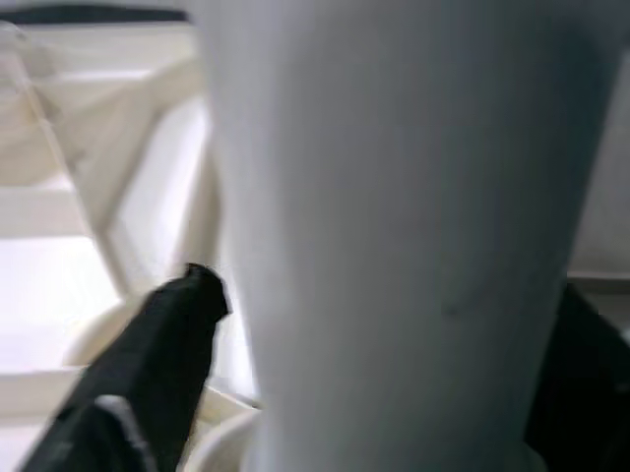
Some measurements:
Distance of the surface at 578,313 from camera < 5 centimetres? no
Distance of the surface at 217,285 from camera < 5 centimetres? no
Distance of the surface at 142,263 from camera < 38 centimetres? yes
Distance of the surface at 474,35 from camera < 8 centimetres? yes
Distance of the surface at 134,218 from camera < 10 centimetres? no
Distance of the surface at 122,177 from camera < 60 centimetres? yes
